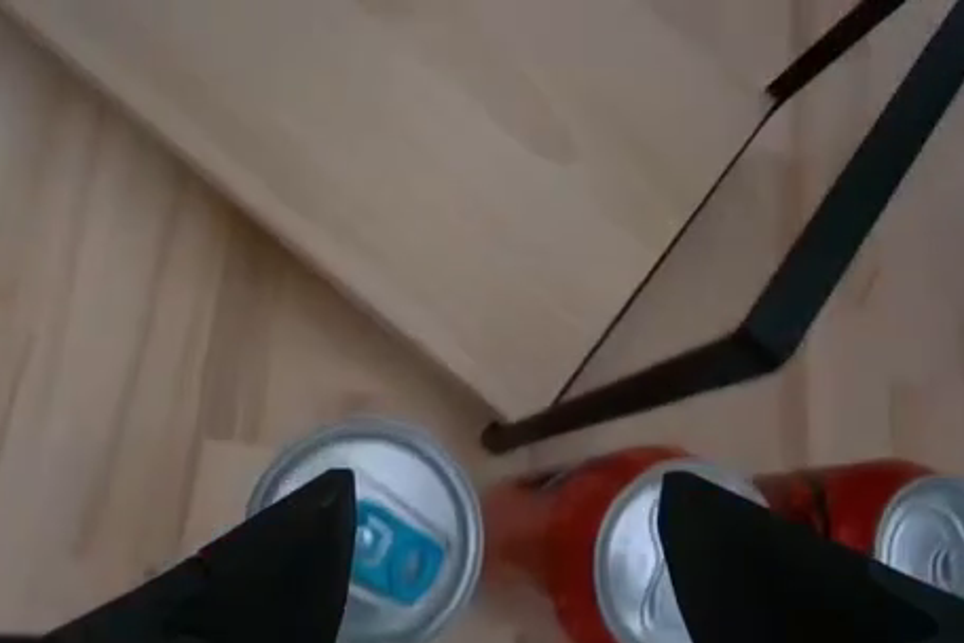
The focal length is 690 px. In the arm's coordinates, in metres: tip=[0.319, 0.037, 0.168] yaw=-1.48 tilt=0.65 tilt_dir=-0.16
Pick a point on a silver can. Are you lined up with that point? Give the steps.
Silver can: pixel (417, 536)
Spot straight below the gripper: (466, 526)
Gap right in the picture: about -0.010 m
Gap up in the picture: about -0.002 m
Picture right, in the arm's axes = (cos(yaw), sin(yaw)) = (cos(-1.48), sin(-1.48)) = (0.091, -0.996)
Picture up, in the arm's axes = (-sin(yaw), cos(yaw)) = (0.996, 0.091)
Move = gap right * picture right + gap up * picture up = -0.010 * (0.091, -0.996) + (-0.002) * (0.996, 0.091) = (-0.003, 0.010) m
Goal = tip + move = (0.319, 0.037) + (-0.003, 0.010) = (0.316, 0.047) m
Length of the move = sqrt((-0.003)^2 + 0.010^2) = 0.010 m
Lined up (within 0.02 m)? 0.010 < 0.02, so yes
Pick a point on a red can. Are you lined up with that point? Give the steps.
Red can: pixel (916, 517)
Spot straight below the gripper: (466, 526)
Gap right in the picture: about 0.119 m
Gap up in the picture: about 0.004 m
Picture right, in the arm's axes = (cos(yaw), sin(yaw)) = (cos(-1.48), sin(-1.48)) = (0.091, -0.996)
Picture up, in the arm's axes = (-sin(yaw), cos(yaw)) = (0.996, 0.091)
Move = gap right * picture right + gap up * picture up = 0.119 * (0.091, -0.996) + 0.004 * (0.996, 0.091) = (0.015, -0.118) m
Goal = tip + move = (0.319, 0.037) + (0.015, -0.118) = (0.334, -0.081) m
Length of the move = sqrt(0.015^2 + (-0.118)^2) = 0.119 m
Lined up (within 0.02 m)? 0.119 >= 0.02, so no
